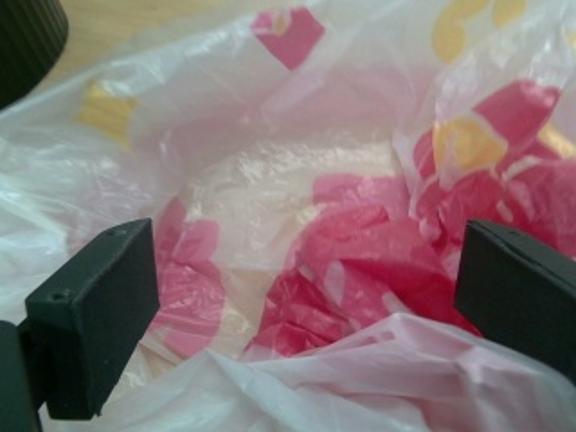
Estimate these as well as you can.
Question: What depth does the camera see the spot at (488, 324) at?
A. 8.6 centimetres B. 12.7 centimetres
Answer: A

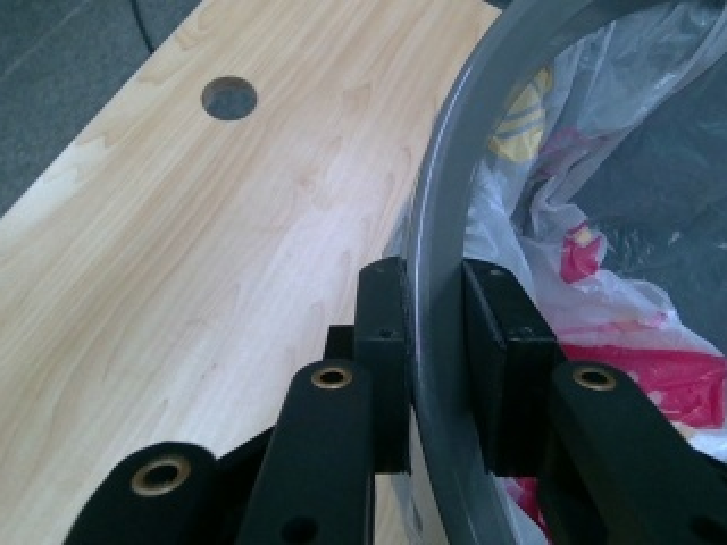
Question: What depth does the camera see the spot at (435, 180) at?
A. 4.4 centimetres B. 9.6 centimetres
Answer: B

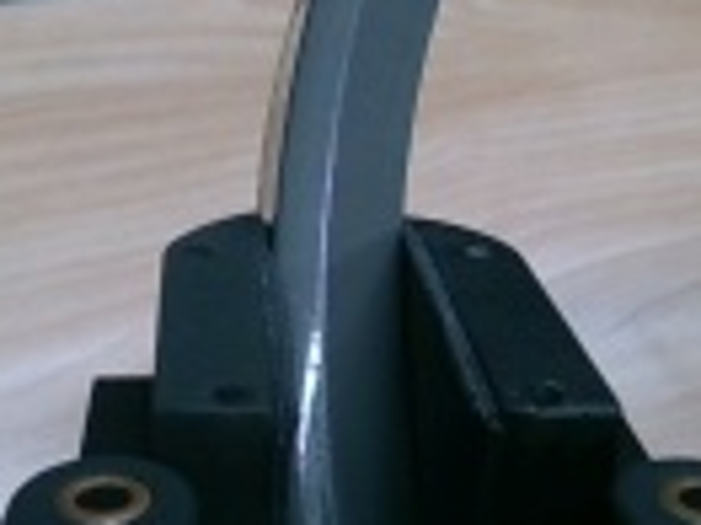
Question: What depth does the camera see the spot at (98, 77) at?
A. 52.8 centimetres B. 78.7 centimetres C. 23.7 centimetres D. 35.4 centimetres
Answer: D

